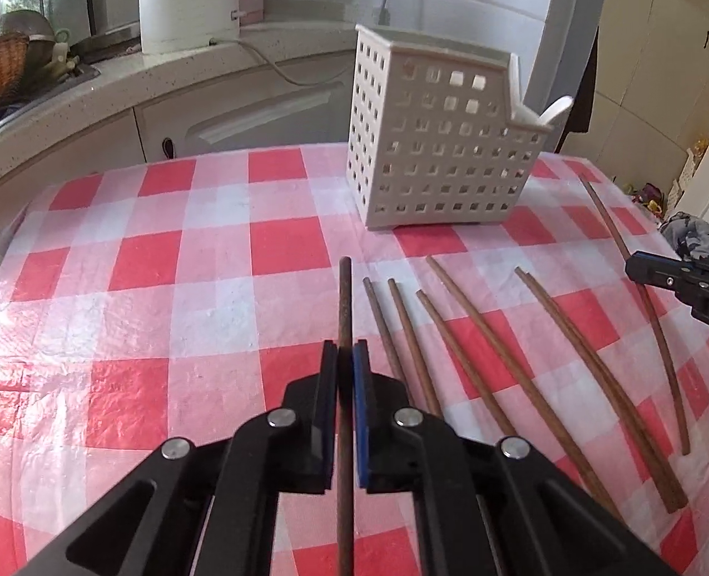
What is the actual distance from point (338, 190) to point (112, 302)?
212 millimetres

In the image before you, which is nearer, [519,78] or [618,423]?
[618,423]

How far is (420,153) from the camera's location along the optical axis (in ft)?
0.718

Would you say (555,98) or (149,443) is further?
(555,98)

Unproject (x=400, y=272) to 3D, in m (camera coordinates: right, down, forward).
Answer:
(0.033, -0.011, 0.245)

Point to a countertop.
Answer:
[86,91]

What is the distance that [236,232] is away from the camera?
25.3 centimetres

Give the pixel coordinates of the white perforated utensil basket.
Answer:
(436,147)

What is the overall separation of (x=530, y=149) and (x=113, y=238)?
0.349 m

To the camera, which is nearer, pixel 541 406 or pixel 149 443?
pixel 149 443

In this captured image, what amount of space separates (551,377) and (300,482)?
19.9 cm

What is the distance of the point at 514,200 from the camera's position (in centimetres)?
27.6

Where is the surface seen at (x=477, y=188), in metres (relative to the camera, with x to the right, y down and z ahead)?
(0.101, -0.079, 0.258)

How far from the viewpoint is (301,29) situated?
42.6 cm

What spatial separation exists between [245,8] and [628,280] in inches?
28.30

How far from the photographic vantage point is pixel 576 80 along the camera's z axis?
0.493m

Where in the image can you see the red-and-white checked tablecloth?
(181, 291)

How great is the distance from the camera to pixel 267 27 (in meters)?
0.436

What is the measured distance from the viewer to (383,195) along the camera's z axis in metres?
0.243

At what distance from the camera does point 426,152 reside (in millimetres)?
219
